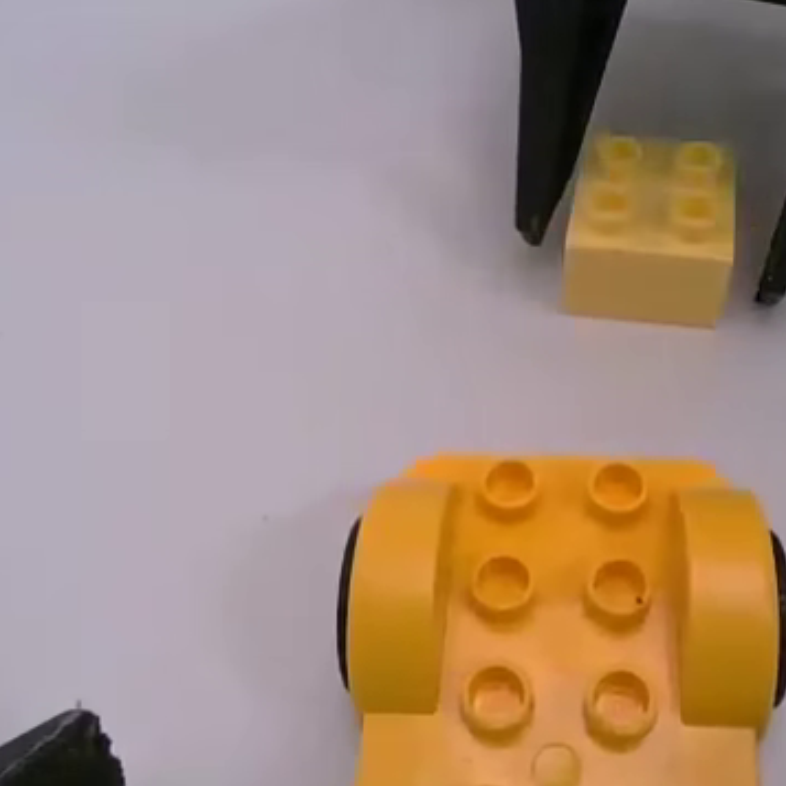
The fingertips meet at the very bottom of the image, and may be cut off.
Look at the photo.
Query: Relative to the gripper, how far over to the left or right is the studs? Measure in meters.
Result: 0.004 m to the left
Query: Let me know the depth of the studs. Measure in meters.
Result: Roughly 0.114 m
